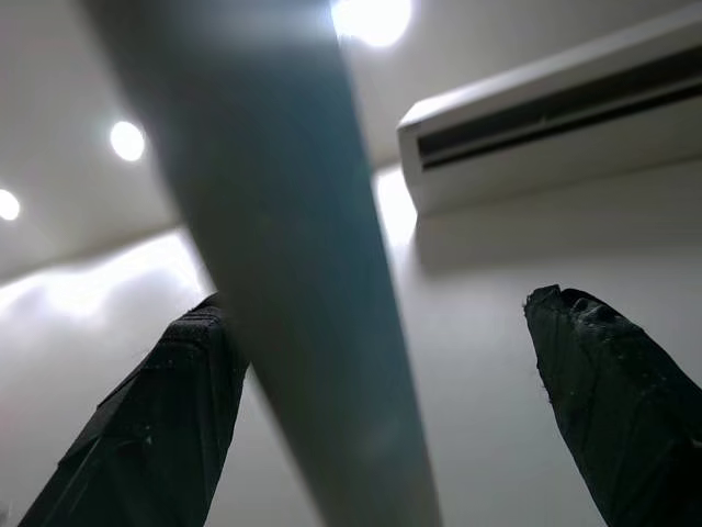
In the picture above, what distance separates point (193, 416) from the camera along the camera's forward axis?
0.070 metres

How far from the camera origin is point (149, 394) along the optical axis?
0.064 meters

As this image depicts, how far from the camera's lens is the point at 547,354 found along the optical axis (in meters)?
0.092

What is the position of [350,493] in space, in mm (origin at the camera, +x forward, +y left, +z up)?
(84, 1, -45)

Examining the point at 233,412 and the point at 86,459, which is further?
the point at 233,412

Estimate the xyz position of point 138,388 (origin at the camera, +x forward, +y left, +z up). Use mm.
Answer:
(65, 32, -19)

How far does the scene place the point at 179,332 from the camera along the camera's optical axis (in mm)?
78

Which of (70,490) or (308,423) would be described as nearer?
(70,490)

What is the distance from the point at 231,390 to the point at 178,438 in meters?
0.016

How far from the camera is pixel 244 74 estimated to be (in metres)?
0.067

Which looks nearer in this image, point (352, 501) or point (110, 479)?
point (110, 479)

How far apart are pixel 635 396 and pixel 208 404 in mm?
67

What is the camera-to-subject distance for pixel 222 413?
7.8 centimetres

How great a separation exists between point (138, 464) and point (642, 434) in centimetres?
7.1

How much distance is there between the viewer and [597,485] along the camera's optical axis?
0.075m

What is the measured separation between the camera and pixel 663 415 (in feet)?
0.199

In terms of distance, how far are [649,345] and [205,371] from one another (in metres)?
0.072

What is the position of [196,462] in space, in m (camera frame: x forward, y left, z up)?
(0.071, 0.026, -0.033)

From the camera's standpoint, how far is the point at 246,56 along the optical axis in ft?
0.217
